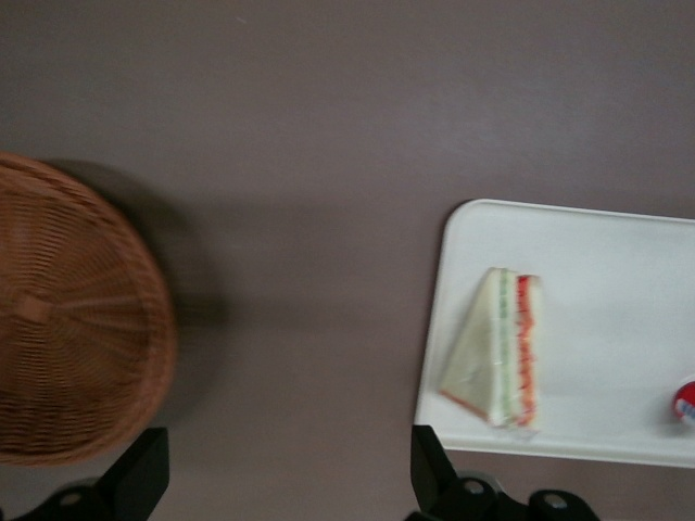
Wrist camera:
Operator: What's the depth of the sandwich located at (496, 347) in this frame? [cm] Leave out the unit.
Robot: 40.3
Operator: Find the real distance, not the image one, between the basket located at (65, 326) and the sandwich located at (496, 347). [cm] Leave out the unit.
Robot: 41.8
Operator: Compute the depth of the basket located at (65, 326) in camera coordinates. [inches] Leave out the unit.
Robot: 16.0
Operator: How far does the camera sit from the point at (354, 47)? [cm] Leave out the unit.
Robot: 36.7
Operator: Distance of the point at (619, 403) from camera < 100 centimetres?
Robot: Yes.
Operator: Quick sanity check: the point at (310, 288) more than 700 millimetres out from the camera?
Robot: No.
